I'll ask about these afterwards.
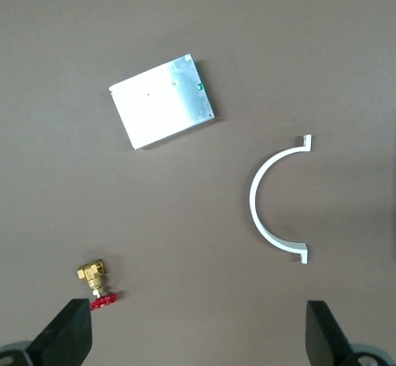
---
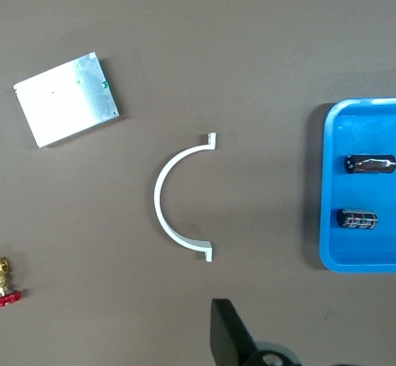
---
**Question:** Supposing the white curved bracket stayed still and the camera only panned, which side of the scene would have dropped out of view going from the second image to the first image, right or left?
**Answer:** Right

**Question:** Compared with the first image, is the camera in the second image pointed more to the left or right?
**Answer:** Right

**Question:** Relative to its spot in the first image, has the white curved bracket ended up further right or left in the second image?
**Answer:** Left

